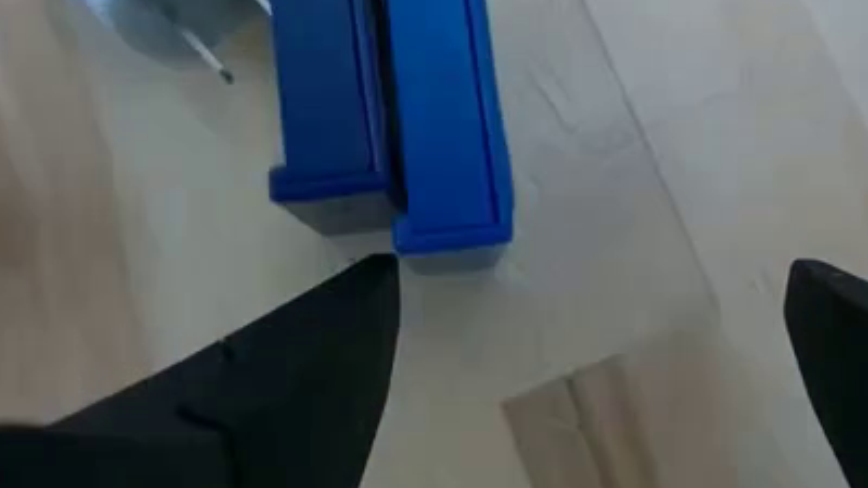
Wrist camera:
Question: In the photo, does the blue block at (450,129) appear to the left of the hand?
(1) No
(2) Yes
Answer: (2)

